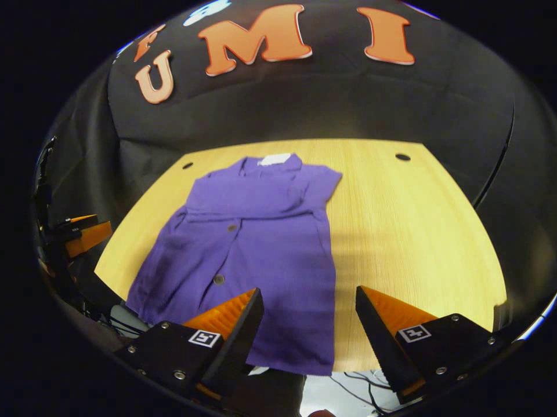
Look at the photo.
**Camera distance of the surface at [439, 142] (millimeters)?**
481 mm

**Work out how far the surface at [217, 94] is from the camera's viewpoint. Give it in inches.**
21.1 in

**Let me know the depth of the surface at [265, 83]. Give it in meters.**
0.480 m

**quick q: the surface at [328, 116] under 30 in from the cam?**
yes

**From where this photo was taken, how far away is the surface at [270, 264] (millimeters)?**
275 mm

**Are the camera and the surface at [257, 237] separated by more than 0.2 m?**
yes

